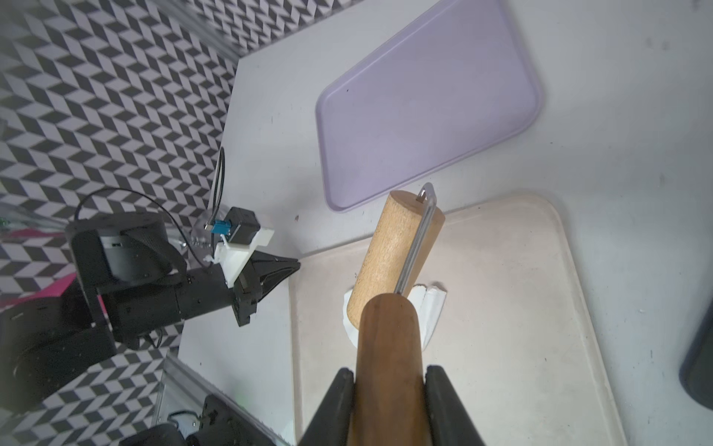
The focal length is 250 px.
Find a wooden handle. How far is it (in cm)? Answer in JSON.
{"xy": [390, 420], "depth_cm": 6.6}
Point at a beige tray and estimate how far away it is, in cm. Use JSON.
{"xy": [513, 346], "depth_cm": 24.5}
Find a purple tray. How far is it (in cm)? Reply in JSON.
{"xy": [442, 93], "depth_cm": 32.8}
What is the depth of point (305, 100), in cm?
46.9
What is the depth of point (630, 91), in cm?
23.3
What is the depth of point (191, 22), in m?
0.555
